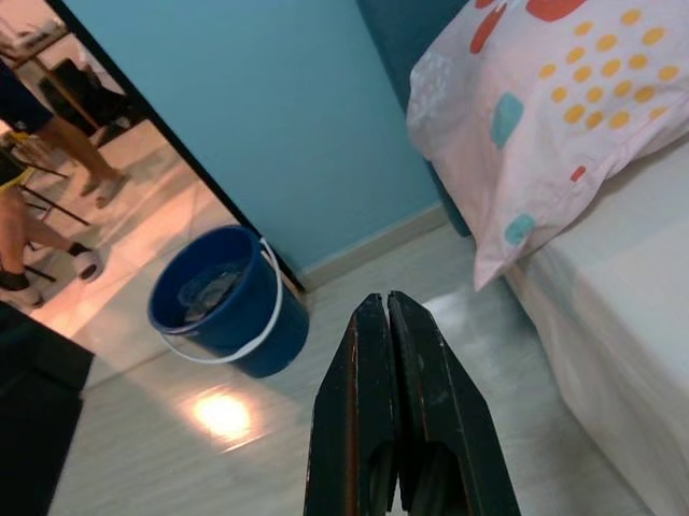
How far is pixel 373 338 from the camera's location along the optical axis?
0.275 ft

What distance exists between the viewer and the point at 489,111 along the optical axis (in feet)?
1.389

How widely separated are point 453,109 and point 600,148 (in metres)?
0.192

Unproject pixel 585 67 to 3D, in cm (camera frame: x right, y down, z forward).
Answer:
(19.5, -15.3, 35.4)

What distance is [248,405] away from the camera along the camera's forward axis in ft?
3.530

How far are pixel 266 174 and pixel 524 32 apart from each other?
25.66 inches

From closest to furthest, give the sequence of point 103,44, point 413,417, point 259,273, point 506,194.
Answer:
point 413,417
point 506,194
point 103,44
point 259,273

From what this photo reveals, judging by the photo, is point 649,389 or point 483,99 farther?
point 483,99

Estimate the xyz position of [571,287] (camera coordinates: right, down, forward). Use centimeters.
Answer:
(20.3, 2.9, 39.1)

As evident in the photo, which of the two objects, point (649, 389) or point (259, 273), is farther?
point (259, 273)

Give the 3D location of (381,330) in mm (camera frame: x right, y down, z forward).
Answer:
(7, 15, 87)

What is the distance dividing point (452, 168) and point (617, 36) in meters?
0.232

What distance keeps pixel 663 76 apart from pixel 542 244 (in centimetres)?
16.0

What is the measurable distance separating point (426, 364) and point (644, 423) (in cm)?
37.2

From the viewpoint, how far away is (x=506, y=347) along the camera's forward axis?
2.826 feet

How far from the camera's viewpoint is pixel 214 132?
87.8 cm

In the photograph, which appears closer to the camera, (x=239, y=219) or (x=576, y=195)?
(x=576, y=195)

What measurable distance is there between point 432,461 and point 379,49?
2.654 feet

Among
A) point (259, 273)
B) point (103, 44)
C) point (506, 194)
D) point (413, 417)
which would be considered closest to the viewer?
point (413, 417)

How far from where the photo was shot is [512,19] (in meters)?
0.415

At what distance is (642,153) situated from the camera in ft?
1.165

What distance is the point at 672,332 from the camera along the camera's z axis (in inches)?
12.83

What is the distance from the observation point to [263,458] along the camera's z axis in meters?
0.957
